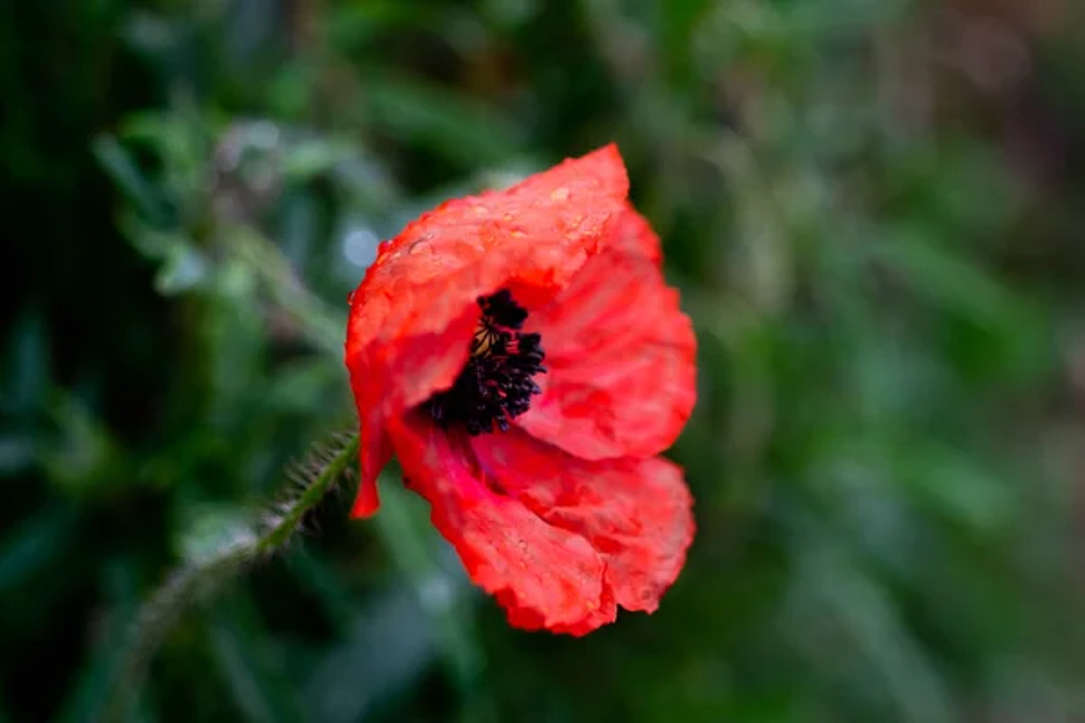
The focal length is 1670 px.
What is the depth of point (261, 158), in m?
0.294
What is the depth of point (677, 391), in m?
0.251
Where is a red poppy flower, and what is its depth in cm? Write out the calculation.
Pixel: (534, 391)
Opposite edges: (490, 192), (581, 633)
Size in pixels = sqrt((581 - 490)^2 + (633 - 192)^2) = 450 px
Real size ≈ 6.4 cm
Depth = focal length * real size / size in pixels = 1670 * 6.4 / 450 = 23.8 cm
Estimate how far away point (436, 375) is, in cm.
21.1
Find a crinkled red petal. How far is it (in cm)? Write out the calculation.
Pixel: (462, 272)
Opposite edges: (353, 391), (613, 149)
Size in pixels = sqrt((613 - 353)^2 + (391 - 149)^2) = 355 px
Real size ≈ 4.6 cm
Depth = focal length * real size / size in pixels = 1670 * 4.6 / 355 = 21.6 cm
